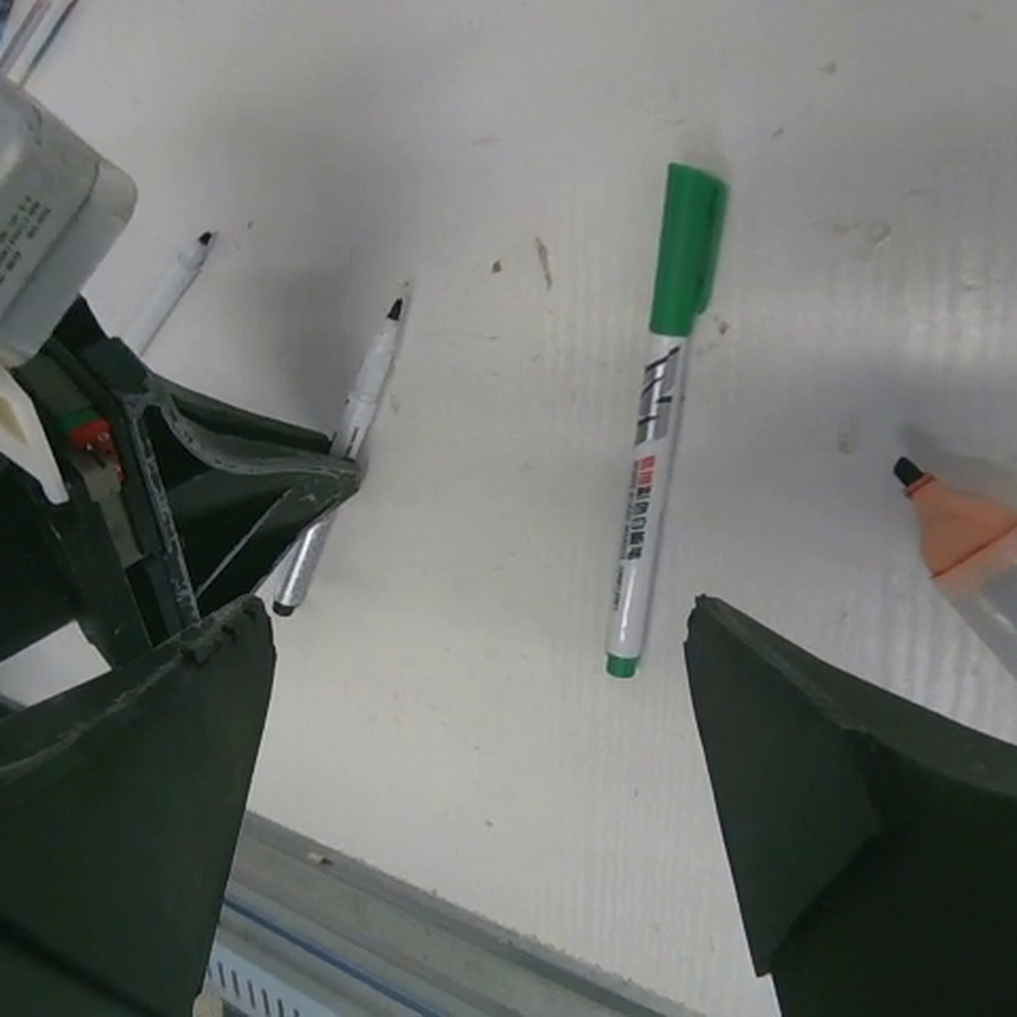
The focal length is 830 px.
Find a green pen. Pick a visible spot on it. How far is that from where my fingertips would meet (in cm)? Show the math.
Where the fingertips would meet: at (480, 612), depth ~ 14.9 cm
Green pen: at (693, 195), depth ~ 20.2 cm
Ahead = object depth - fingertip depth = 20.2 - 14.9 = 5.3 cm
Right of the fingertips ~ 5.2 cm
Down from the fingertips ~ -9.6 cm
Straight-line distance = sqrt(ahead**2 + right**2 + down**2) = sqrt(5.3**2 + 5.2**2 + (-9.6)**2) = 12.1 cm
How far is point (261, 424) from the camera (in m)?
0.260
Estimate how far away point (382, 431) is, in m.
0.286
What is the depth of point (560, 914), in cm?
28.3
